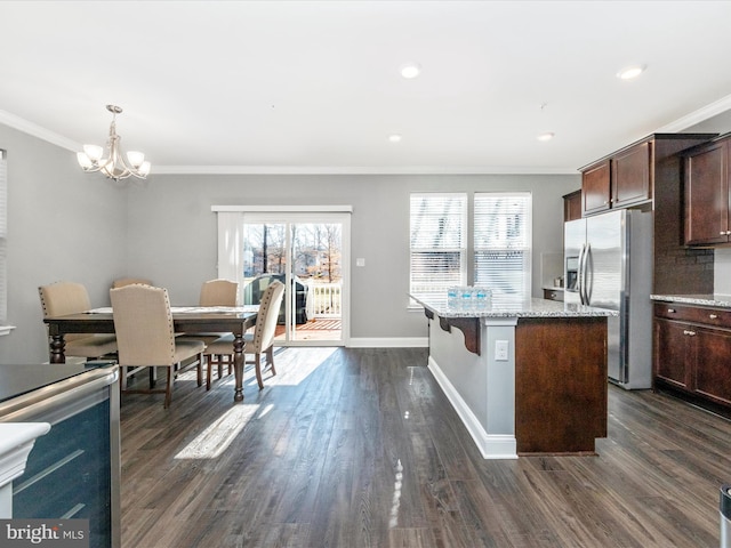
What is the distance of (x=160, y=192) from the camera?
213 inches

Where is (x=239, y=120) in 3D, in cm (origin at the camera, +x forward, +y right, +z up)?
(366, -127, 155)

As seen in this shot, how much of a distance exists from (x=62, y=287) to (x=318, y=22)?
11.2ft

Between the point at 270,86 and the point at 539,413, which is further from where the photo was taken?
the point at 270,86

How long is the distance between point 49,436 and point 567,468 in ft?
7.95

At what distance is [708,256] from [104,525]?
4.85 metres

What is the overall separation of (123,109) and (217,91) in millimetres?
1052

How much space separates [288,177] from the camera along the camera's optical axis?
5.40 metres

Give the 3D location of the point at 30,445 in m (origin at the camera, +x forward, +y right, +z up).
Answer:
(0.72, -0.67, -0.34)

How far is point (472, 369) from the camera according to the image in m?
2.59

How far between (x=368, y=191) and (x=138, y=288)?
3389 mm

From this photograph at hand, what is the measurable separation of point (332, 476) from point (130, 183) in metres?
5.30

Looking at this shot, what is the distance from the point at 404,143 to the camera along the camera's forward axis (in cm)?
432

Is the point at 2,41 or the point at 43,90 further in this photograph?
the point at 43,90

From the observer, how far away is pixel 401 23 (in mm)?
2215

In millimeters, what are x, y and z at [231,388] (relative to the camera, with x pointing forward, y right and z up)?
(3586, -1325, -1134)

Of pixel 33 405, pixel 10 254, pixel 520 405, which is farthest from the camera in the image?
pixel 10 254

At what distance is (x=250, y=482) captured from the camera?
6.56 ft

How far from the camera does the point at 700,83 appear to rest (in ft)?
9.71

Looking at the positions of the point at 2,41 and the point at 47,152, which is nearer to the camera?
the point at 2,41

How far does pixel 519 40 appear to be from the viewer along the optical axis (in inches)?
93.8

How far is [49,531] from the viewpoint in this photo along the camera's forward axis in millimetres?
838

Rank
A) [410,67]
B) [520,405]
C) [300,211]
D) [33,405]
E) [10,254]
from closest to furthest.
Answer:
[33,405]
[520,405]
[410,67]
[10,254]
[300,211]
